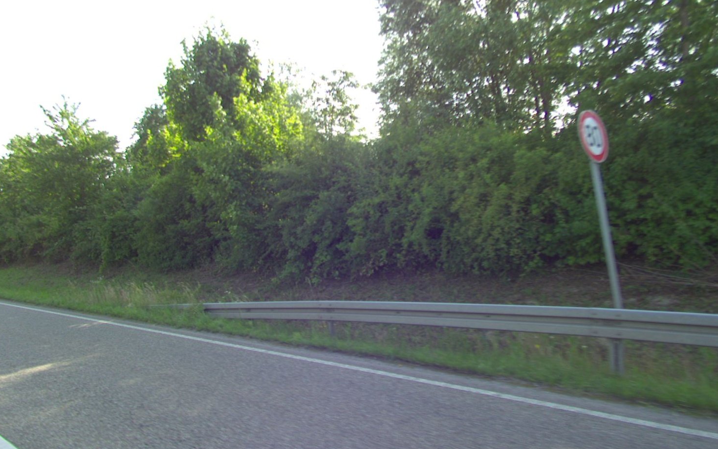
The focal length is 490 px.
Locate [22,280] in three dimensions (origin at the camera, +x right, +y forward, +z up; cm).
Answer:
(-1669, 2278, -269)

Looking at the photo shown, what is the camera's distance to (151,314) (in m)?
10.4

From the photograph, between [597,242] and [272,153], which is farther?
[272,153]

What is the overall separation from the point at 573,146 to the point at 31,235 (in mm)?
28536

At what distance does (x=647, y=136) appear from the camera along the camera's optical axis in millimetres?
9362

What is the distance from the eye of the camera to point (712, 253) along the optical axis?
875 cm

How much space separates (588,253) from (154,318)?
342 inches

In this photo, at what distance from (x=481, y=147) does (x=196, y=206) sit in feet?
34.4

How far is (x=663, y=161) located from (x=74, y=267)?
22.1 m

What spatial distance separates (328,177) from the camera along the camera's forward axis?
41.9ft

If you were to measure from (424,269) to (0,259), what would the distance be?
30672mm

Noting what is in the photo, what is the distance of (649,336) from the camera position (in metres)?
5.19

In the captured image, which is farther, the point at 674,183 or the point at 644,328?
the point at 674,183

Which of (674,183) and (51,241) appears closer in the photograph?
(674,183)

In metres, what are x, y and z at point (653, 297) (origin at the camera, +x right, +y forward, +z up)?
(4.69, 8.21, -1.15)

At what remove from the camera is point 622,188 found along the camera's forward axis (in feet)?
29.9

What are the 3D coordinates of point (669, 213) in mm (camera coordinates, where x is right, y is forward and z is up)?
(5071, 8478, 174)

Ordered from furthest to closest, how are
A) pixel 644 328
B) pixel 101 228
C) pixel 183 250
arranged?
pixel 101 228 > pixel 183 250 > pixel 644 328

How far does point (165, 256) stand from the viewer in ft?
57.5

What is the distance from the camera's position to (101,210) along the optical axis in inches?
794

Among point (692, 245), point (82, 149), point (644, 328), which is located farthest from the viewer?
point (82, 149)

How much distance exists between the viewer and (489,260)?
10784 millimetres

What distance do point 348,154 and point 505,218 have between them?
5.17 meters
